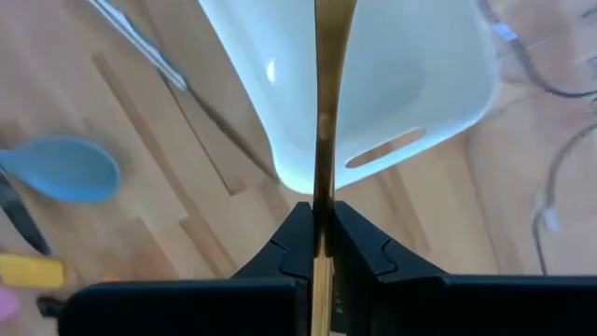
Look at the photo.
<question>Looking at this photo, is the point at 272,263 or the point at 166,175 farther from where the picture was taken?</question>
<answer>point at 166,175</answer>
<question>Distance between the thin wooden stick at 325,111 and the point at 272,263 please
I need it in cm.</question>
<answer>4.8</answer>
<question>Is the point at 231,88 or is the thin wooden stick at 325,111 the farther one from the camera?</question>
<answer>point at 231,88</answer>
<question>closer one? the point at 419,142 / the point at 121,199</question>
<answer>point at 419,142</answer>
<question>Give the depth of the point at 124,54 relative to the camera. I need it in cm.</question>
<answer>24.0</answer>
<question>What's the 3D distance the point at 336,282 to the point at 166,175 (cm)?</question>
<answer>22.2</answer>
